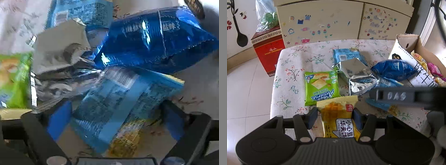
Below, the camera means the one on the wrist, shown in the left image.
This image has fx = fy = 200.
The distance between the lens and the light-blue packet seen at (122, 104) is 15.0 centimetres.
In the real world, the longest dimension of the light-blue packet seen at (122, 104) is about 7.7 centimetres.
